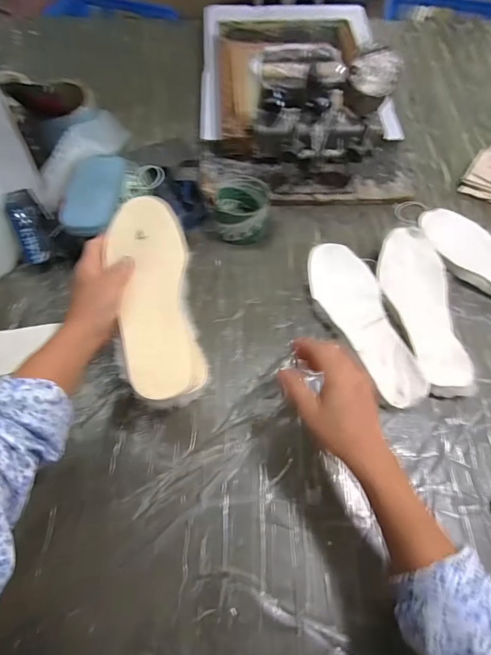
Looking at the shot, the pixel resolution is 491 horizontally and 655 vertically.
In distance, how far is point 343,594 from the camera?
1.172 ft

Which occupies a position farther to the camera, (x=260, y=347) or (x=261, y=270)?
(x=261, y=270)

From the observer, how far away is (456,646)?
10.13 inches

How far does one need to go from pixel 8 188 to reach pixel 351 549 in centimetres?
63.0

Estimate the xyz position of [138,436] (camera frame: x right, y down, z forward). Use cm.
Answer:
(-12.5, 12.8, 43.1)

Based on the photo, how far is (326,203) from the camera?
24.02 inches

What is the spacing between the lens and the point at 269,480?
1.339 ft

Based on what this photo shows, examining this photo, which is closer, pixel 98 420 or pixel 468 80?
pixel 98 420

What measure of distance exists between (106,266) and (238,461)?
10.32 inches

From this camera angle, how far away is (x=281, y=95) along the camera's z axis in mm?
552

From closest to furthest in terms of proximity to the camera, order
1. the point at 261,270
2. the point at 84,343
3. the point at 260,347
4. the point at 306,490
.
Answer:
the point at 84,343, the point at 306,490, the point at 260,347, the point at 261,270

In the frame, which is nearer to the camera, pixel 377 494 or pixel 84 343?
pixel 377 494

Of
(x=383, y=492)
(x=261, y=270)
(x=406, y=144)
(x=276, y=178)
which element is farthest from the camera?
(x=406, y=144)

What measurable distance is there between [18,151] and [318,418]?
1.789 ft

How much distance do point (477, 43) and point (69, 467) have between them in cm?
111.2

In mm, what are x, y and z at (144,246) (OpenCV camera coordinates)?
(-119, -95, 439)

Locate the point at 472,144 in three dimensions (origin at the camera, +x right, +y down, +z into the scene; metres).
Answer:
(0.400, -0.322, 0.678)

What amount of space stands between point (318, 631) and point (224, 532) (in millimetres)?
122

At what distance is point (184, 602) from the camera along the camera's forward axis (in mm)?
351

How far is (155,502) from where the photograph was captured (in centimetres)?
39.5

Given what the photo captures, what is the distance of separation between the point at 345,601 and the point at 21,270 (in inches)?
22.83

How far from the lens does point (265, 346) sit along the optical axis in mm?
492

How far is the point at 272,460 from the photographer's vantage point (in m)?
0.42
